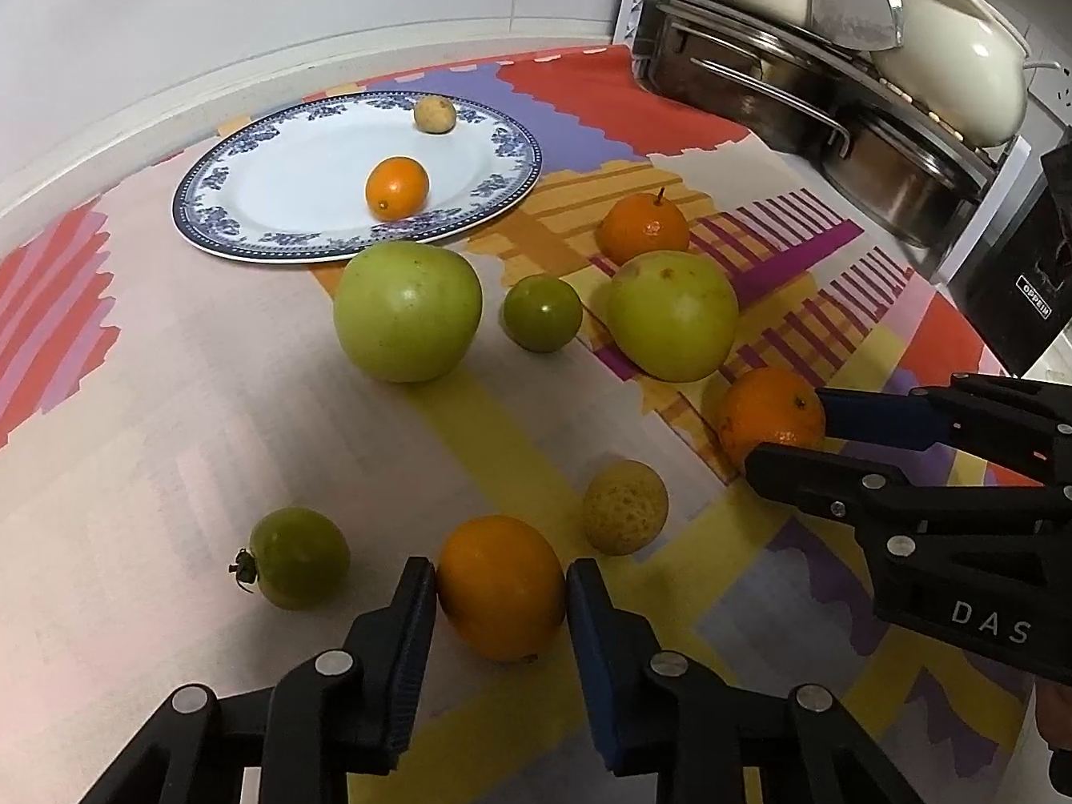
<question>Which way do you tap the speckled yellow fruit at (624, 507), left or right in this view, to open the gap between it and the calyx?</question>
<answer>Right</answer>
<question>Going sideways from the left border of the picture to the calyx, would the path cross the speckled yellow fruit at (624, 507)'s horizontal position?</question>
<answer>No</answer>
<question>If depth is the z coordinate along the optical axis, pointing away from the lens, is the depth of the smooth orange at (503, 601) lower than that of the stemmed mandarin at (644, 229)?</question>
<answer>Yes</answer>
